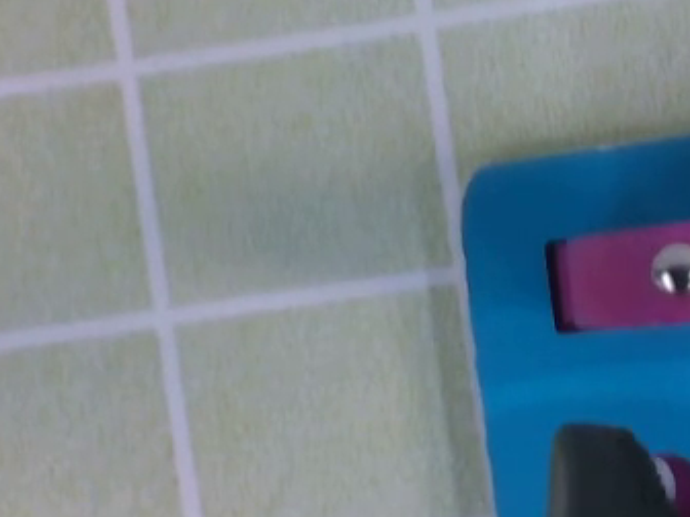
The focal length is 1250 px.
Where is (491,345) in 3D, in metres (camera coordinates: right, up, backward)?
(0.022, -0.013, -0.184)

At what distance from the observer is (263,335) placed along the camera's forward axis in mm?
192

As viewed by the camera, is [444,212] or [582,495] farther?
[444,212]

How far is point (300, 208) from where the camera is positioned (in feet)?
0.629

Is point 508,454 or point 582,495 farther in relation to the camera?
point 508,454

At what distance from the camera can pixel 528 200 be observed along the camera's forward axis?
0.598ft

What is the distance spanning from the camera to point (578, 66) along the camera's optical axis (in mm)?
188

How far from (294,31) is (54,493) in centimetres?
8.0

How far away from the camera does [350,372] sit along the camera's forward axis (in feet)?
0.626

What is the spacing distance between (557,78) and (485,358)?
0.044 m

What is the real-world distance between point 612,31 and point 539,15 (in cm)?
1.1

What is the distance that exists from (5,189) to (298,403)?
5.6cm

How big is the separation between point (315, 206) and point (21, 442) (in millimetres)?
58

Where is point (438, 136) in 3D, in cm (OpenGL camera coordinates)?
(1.4, 1.9, -19.0)

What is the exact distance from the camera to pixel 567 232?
0.182 m

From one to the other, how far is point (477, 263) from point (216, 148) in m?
0.044

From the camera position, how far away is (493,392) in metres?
0.184

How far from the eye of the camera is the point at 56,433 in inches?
7.64

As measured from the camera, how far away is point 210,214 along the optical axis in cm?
19.3

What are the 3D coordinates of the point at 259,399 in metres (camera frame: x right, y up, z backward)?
(-0.013, -0.022, -0.192)
